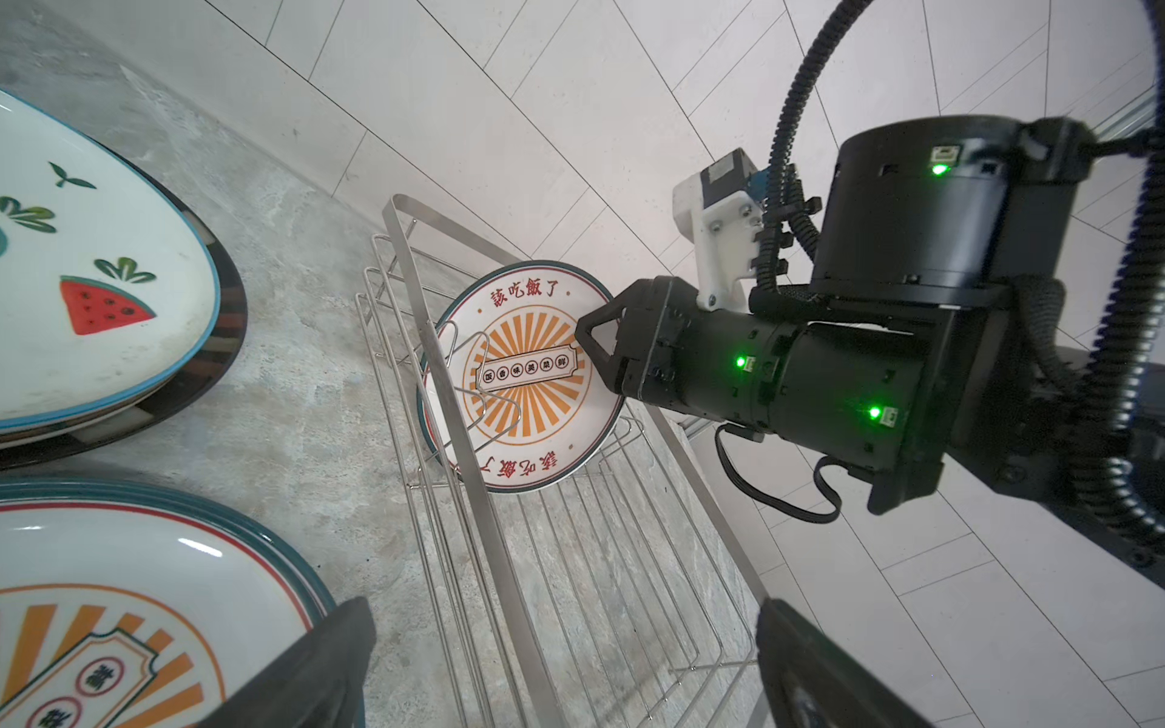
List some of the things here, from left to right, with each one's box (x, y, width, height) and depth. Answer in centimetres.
- dark brown striped plate: [0, 150, 248, 321], 19.2 cm
- metal wire dish rack: [355, 195, 412, 533], 40.9 cm

